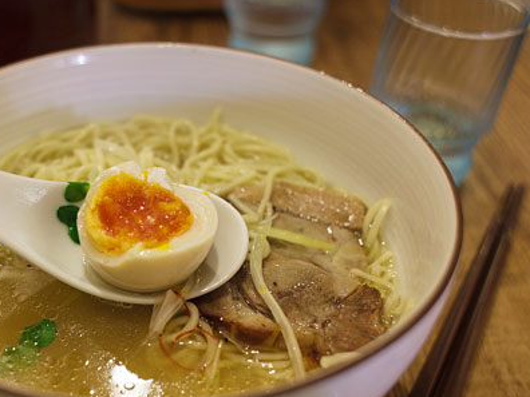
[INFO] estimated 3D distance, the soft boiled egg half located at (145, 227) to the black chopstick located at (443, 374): 11.4 cm
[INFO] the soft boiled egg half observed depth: 27.1 cm
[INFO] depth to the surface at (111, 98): 35.4 cm
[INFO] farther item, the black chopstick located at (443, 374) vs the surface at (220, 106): the surface at (220, 106)
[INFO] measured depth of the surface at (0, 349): 27.4 cm
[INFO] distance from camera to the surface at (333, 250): 30.6 cm
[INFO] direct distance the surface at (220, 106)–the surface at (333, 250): 9.0 cm
